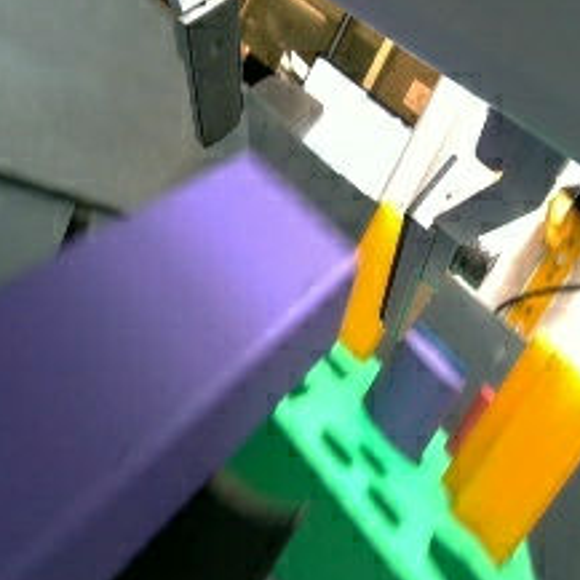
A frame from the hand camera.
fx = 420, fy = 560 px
Next, the distance between the spot at pixel 233,180 and the spot at pixel 223,426.
[a] 69 centimeters [b] 15 centimeters [c] 32 centimeters [d] 7 centimeters
-> d
What's the range from the camera to the spot at pixel 223,426?
[a] 20 centimeters [b] 11 centimeters
-> b
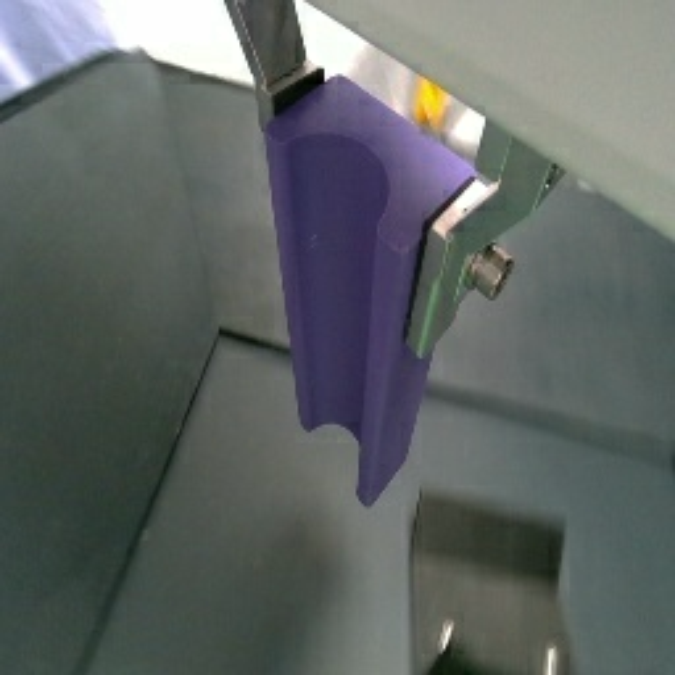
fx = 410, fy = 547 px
Next, the distance between the spot at pixel 251,352 and the spot at pixel 72,446.
[a] 33 centimeters [b] 19 centimeters
-> b
What's the range from the camera to the spot at pixel 518,307?
[a] 11 centimeters [b] 17 centimeters [c] 44 centimeters [d] 28 centimeters
-> c
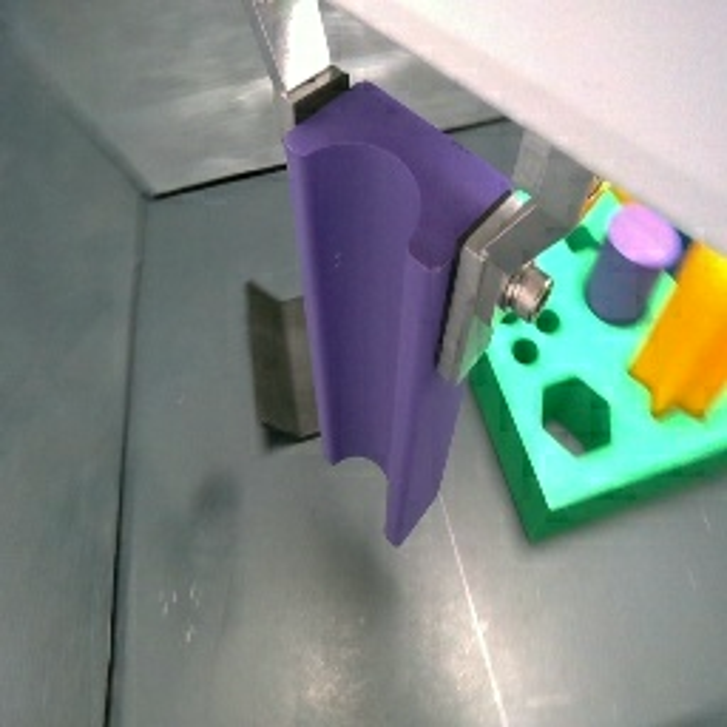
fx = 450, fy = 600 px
Next, the distance between the spot at pixel 228,336 and the spot at pixel 279,501.
[a] 14 centimeters [b] 7 centimeters [c] 3 centimeters [d] 31 centimeters
-> a
What's the range from the camera to the spot at pixel 626,359?
[a] 34 centimeters [b] 15 centimeters [c] 73 centimeters
-> a
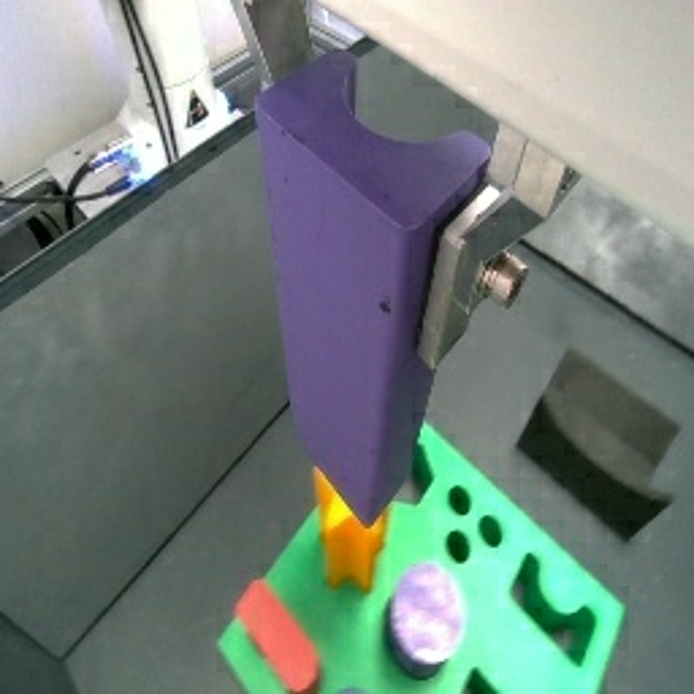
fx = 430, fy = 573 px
Next, the distance between the spot at pixel 218,42 and the spot at pixel 638,638.
[a] 50 centimeters [b] 208 centimeters [c] 102 centimeters
-> c
What's the range from the camera to the spot at pixel 638,638?
[a] 21 centimeters [b] 37 centimeters
-> b
